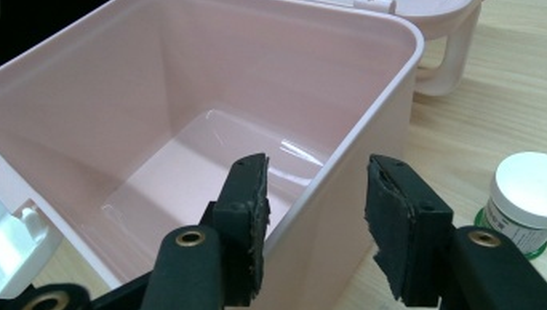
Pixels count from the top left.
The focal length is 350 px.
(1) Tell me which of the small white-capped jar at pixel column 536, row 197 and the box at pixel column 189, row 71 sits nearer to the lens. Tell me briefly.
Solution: The small white-capped jar.
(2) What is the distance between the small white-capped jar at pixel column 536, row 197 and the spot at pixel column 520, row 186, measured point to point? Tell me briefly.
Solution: Close to 0.8 cm.
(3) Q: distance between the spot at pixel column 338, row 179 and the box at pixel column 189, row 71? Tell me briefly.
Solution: Best guess: 23.3 cm.
